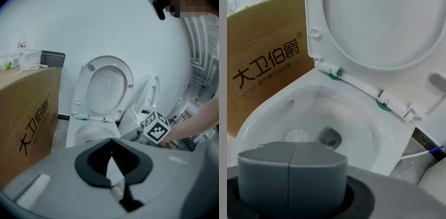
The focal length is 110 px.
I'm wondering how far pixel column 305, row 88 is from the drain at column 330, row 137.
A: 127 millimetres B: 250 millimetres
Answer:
B
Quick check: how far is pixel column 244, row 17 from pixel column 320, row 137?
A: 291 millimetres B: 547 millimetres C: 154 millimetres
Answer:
B
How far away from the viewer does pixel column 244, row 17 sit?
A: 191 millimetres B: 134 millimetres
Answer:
A
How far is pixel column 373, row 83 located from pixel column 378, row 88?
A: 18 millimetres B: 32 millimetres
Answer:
A
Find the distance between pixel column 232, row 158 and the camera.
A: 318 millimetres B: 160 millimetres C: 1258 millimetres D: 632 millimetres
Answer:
B
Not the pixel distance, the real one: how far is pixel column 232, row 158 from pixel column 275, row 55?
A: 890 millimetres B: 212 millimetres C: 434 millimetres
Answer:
C
